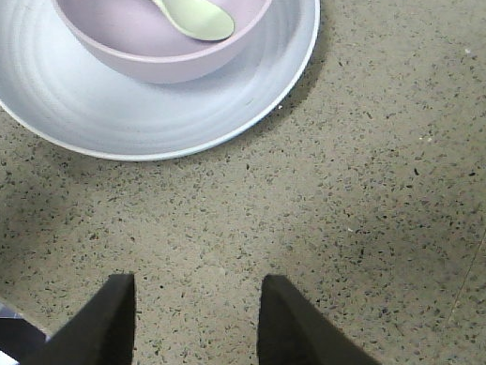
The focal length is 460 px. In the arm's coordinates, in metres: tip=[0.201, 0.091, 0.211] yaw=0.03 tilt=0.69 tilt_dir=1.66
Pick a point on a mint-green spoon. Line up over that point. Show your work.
Mint-green spoon: at (202, 20)
Going straight down, the gripper lands at: (208, 330)
Gap right in the picture ≈ -0.007 m
Gap up in the picture ≈ 0.204 m
Picture right, in the arm's axes = (cos(yaw), sin(yaw)) = (cos(0.03), sin(0.03)) = (1.000, 0.030)
Picture up, in the arm's axes = (-sin(yaw), cos(yaw)) = (-0.030, 1.000)
Move = gap right * picture right + gap up * picture up = -0.007 * (1.000, 0.030) + 0.204 * (-0.030, 1.000) = (-0.013, 0.204) m
New position = tip + move = (0.201, 0.091) + (-0.013, 0.204) = (0.188, 0.295) m
Distance to move = sqrt((-0.013)^2 + 0.204^2) = 0.204 m
Lined up already (within 0.02 m)? 0.204 >= 0.02, so no
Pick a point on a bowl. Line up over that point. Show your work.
Bowl: at (118, 24)
Going straight down, the gripper lands at: (208, 330)
Gap right in the picture ≈ -0.063 m
Gap up in the picture ≈ 0.200 m
Picture right, in the arm's axes = (cos(yaw), sin(yaw)) = (cos(0.03), sin(0.03)) = (1.000, 0.030)
Picture up, in the arm's axes = (-sin(yaw), cos(yaw)) = (-0.030, 1.000)
Move = gap right * picture right + gap up * picture up = -0.063 * (1.000, 0.030) + 0.200 * (-0.030, 1.000) = (-0.069, 0.198) m
New position = tip + move = (0.201, 0.091) + (-0.069, 0.198) = (0.132, 0.289) m
Distance to move = sqrt((-0.069)^2 + 0.198^2) = 0.210 m
Lined up already (within 0.02 m)? 0.210 >= 0.02, so no
